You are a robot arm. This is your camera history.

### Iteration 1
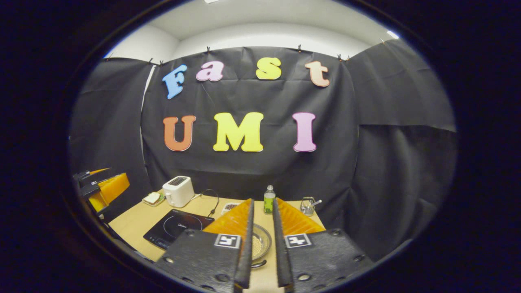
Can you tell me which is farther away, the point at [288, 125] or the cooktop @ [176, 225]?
the point at [288, 125]

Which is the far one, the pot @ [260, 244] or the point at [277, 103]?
the point at [277, 103]

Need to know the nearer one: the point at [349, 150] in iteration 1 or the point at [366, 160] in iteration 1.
the point at [366, 160] in iteration 1


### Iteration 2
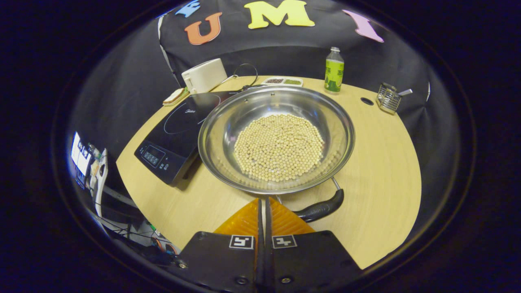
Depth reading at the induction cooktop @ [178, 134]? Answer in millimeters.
269 millimetres

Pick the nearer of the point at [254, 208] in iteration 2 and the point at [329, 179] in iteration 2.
the point at [254, 208] in iteration 2

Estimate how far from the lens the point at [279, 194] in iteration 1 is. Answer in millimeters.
936 millimetres

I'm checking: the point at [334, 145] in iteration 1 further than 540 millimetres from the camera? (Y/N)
Y

